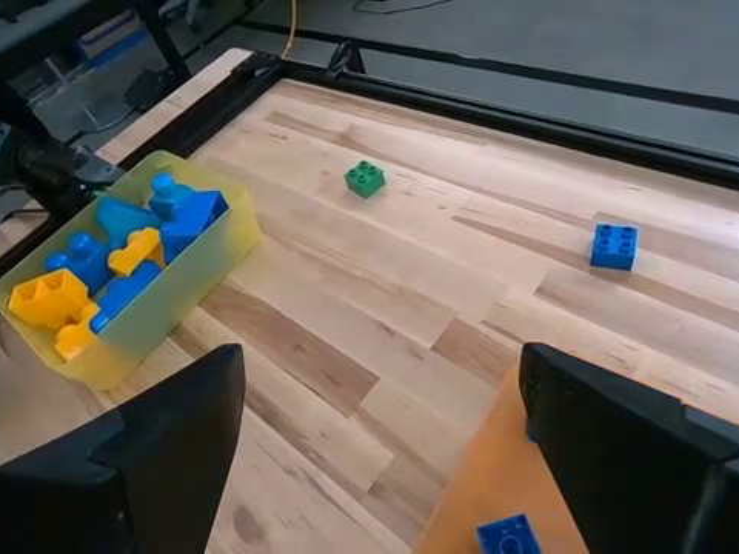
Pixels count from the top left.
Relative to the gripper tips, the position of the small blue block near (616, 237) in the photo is higher.
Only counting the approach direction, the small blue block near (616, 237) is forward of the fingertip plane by 0.31 meters.
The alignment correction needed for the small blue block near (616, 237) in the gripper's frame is 0.22 meters to the right and 0.06 meters down.
